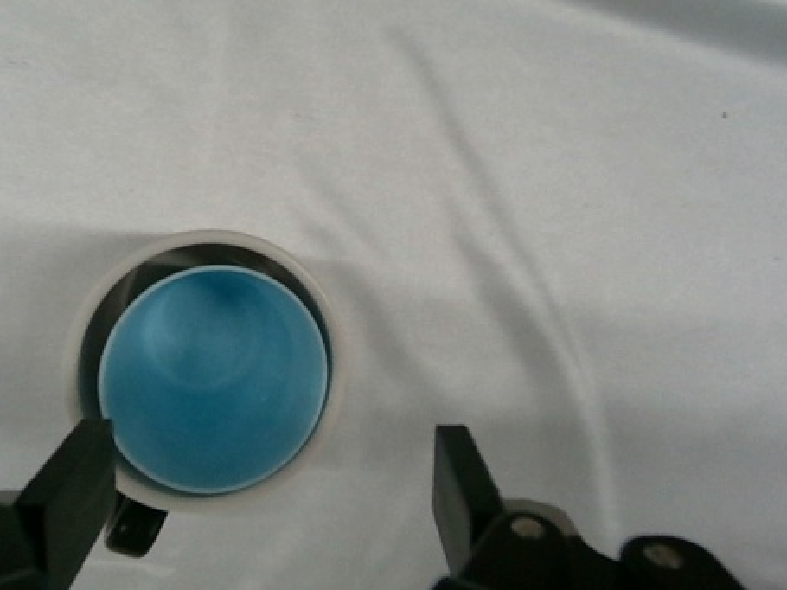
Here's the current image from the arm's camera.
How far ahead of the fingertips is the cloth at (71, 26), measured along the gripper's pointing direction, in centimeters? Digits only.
14.2
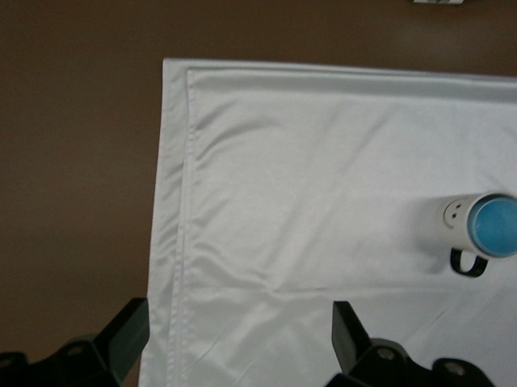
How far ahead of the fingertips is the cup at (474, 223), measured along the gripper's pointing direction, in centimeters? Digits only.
25.0
